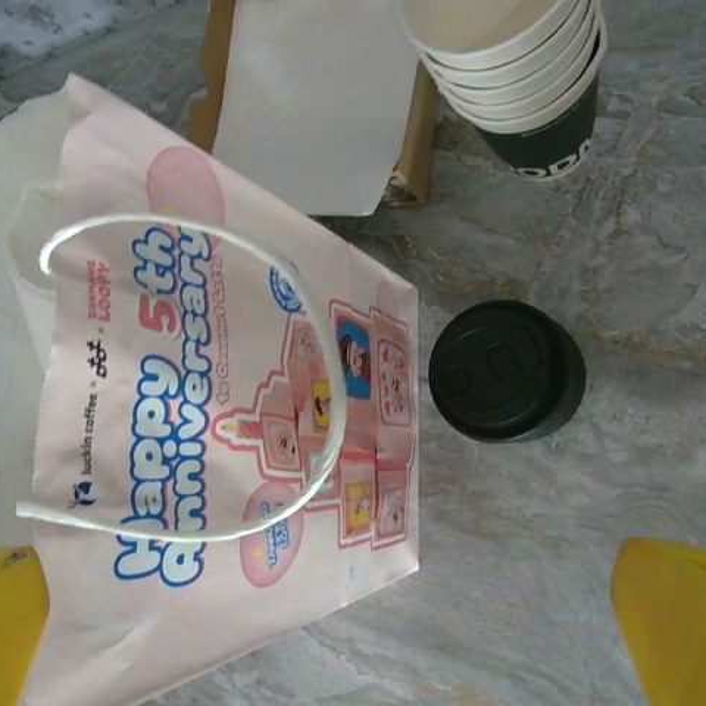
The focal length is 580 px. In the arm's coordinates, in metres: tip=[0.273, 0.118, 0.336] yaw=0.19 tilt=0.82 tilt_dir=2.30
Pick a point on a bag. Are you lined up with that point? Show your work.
Bag: pixel (209, 364)
Where the gripper would land if lowered straight down: (574, 509)
Offset right in the picture: about -0.103 m
Offset up in the picture: about 0.065 m
Picture right, in the arm's axes = (cos(yaw), sin(yaw)) = (cos(0.19), sin(0.19)) = (0.982, 0.189)
Picture up, in the arm's axes = (-sin(yaw), cos(yaw)) = (-0.189, 0.982)
Move = offset right * picture right + offset up * picture up = -0.103 * (0.982, 0.189) + 0.065 * (-0.189, 0.982) = (-0.113, 0.044) m
Target = tip + move = (0.273, 0.118) + (-0.113, 0.044) = (0.160, 0.162) m
Distance to move = sqrt((-0.113)^2 + 0.044^2) = 0.121 m
Lined up (within 0.02 m)? 0.121 >= 0.02, so no
